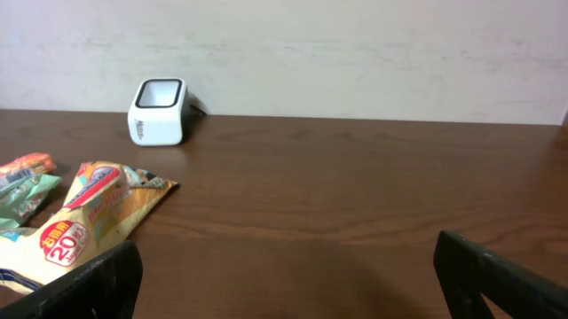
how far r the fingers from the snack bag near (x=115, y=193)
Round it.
28 centimeters
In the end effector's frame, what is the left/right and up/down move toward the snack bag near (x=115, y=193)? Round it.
18 centimeters left / 9 centimeters down
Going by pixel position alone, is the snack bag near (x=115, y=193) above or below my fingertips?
above
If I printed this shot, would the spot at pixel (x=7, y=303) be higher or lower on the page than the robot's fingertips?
lower
